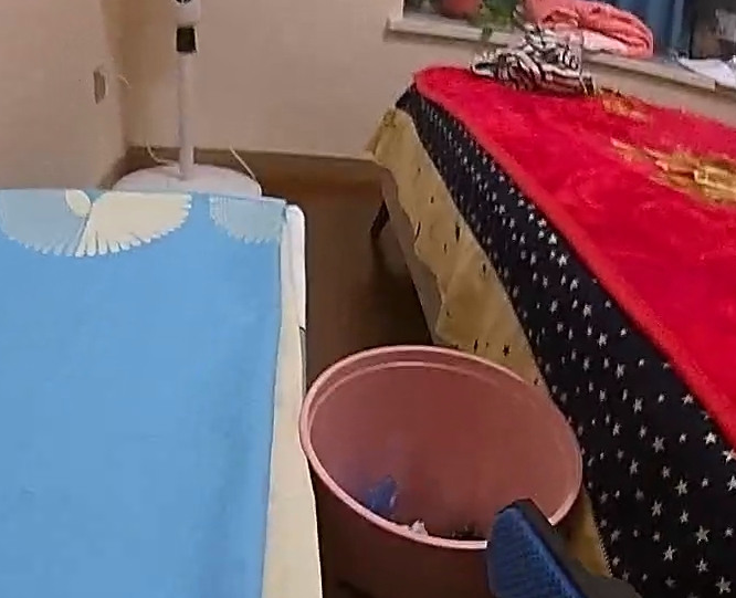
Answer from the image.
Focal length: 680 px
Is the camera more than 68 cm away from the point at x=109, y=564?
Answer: No.
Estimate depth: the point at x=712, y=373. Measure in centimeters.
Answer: 44.8 cm, roughly.
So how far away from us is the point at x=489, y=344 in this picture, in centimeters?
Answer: The camera is 78.0 cm from the point at x=489, y=344.
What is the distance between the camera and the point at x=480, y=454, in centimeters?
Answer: Somewhere near 67.2 cm.
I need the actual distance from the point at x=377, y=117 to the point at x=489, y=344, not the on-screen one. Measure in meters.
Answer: That's roughly 1.314 m.
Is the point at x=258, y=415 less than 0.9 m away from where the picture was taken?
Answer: Yes.
